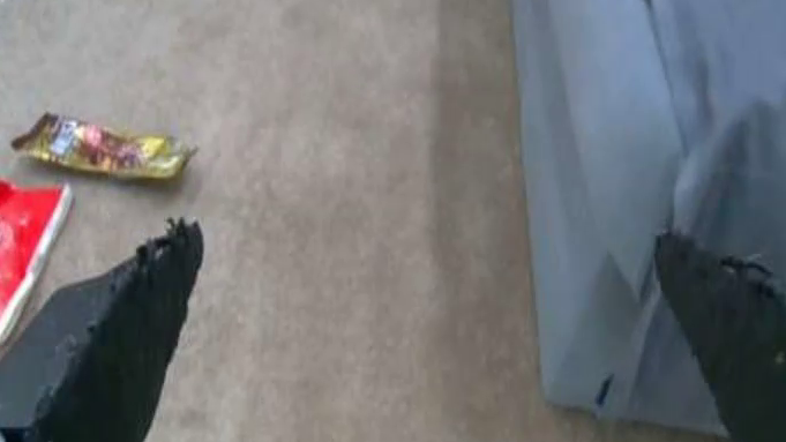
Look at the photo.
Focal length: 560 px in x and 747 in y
Operator: Do you know how wide the yellow wrapper at (68, 142) is? Report lengths in cm.
Robot: 4.9
